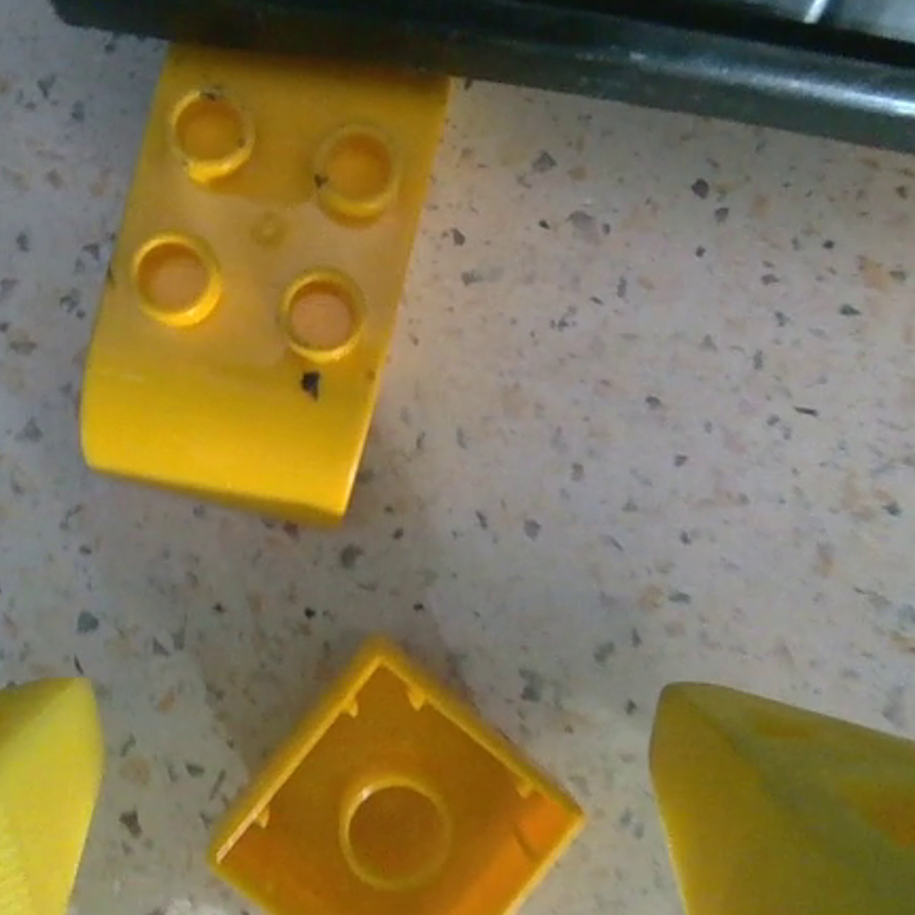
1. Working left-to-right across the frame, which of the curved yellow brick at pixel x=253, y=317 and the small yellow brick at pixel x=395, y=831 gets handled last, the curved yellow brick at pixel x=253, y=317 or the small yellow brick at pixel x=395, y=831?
The small yellow brick
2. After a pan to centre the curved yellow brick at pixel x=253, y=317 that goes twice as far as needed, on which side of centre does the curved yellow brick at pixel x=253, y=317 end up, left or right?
Right
